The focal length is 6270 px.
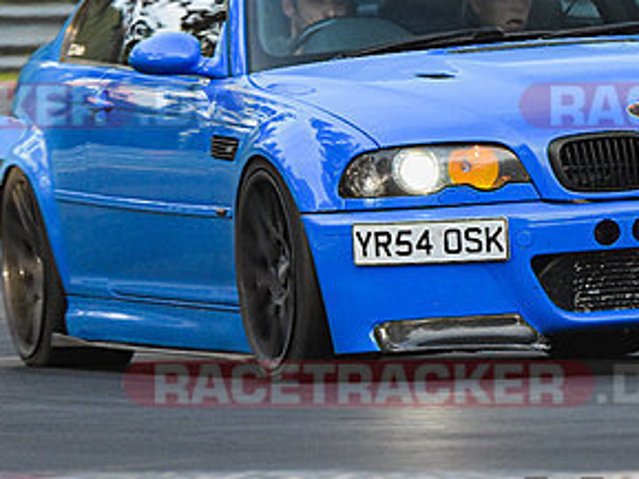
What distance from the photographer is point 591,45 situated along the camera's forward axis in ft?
63.1

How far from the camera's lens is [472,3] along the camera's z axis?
1993 centimetres

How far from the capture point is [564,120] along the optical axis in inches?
701

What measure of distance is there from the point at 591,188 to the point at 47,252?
4.69m

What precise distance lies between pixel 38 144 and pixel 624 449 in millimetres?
6837

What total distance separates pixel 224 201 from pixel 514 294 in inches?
72.0

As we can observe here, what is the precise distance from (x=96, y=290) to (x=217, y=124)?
213cm

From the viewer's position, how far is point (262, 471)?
15.8 m

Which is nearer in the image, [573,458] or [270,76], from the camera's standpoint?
[573,458]

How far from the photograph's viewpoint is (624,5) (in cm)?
2028

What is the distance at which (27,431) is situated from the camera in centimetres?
1821

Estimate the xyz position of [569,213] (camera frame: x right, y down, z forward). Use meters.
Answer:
(0.70, -0.07, 17.65)

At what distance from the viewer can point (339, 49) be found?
64.4 feet

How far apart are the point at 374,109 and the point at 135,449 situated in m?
1.50

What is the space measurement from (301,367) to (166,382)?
1.86 meters

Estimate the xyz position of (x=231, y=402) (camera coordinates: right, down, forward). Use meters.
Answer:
(-0.27, 0.49, 18.92)

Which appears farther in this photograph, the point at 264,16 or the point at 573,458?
the point at 264,16

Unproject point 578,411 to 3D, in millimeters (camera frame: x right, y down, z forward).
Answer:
(728, 486, 17655)

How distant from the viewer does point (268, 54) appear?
64.8ft

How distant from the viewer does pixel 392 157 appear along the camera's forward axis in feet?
58.3

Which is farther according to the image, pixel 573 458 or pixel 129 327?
pixel 129 327
